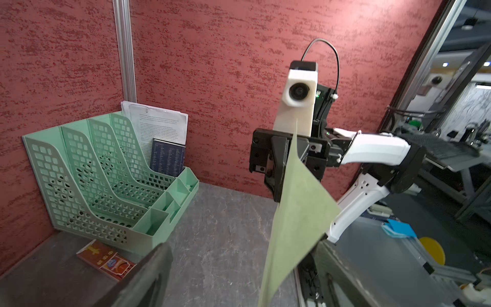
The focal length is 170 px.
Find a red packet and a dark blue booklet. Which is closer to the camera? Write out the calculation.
Red packet: at (96, 254), depth ≈ 45.9 cm
Dark blue booklet: at (167, 151), depth ≈ 69.3 cm
Depths: 45.9 < 69.3
Closer to the camera: red packet
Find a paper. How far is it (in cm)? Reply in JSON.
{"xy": [157, 123], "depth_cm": 68.1}
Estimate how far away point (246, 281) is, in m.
0.486
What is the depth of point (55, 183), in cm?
44.4
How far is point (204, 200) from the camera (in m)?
0.727
